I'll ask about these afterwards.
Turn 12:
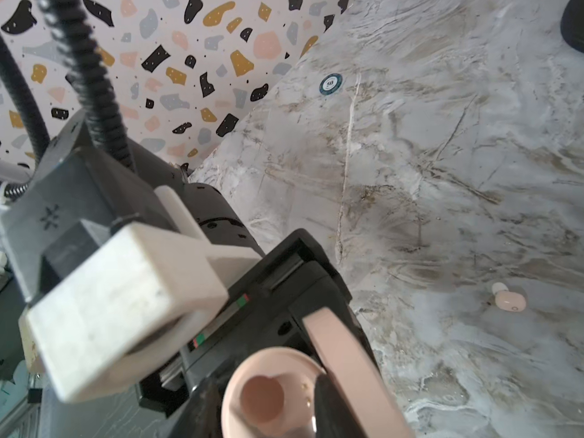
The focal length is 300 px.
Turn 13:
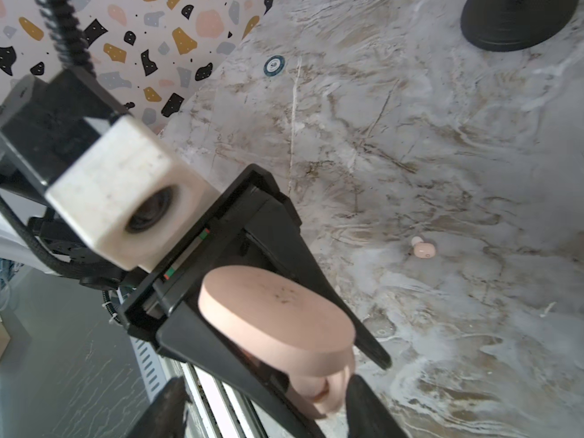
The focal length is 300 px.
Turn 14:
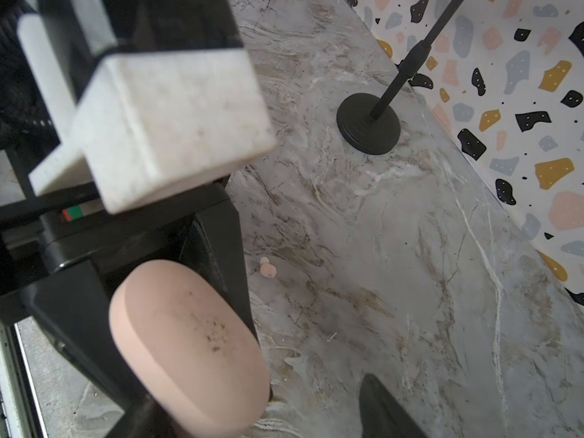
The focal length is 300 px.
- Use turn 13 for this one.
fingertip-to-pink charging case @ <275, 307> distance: 1 inch
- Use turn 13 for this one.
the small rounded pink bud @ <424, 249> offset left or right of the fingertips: right: 7 inches
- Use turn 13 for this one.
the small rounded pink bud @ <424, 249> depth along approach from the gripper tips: 9 inches
